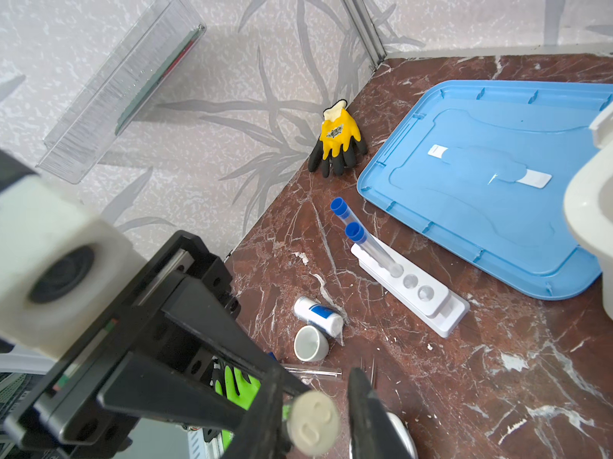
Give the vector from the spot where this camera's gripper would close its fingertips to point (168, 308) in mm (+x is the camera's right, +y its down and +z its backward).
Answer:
(-66, -16, -29)

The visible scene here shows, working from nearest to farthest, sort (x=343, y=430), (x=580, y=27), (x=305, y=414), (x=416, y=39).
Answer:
(x=305, y=414) < (x=343, y=430) < (x=580, y=27) < (x=416, y=39)

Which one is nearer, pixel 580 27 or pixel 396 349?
pixel 396 349

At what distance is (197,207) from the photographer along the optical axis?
690 mm

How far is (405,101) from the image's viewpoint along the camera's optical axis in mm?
529

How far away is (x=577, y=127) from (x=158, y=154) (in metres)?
0.728

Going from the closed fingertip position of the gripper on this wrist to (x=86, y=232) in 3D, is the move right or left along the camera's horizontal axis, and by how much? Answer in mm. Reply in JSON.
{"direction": "left", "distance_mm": 57}

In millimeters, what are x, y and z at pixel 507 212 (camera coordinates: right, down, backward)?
(245, -20, -310)

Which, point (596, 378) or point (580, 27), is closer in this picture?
point (596, 378)

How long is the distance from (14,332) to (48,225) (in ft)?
0.085

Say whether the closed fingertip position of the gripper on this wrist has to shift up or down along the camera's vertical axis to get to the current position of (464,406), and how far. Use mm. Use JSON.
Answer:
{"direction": "down", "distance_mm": 118}

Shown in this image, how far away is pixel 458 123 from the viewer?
41.5 cm

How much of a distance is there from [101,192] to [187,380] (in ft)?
2.092

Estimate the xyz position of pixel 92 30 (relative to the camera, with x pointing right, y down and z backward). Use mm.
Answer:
(-380, -334, -471)

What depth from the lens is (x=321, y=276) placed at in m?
0.459

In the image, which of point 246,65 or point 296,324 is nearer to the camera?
point 296,324

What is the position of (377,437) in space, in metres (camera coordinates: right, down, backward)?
(0.017, 0.047, -0.062)

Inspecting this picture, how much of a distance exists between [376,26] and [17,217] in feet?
2.581

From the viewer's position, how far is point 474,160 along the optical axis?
36.7cm

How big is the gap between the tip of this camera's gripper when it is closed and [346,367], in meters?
0.295

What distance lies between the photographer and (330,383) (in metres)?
0.359

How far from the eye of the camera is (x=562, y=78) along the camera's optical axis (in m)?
0.347

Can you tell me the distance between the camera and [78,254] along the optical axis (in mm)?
69

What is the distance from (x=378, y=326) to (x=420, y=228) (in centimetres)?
14.3

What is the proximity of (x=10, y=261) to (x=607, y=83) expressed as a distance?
53.0cm

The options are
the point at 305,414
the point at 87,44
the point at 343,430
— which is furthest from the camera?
the point at 87,44

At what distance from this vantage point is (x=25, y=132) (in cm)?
49.0
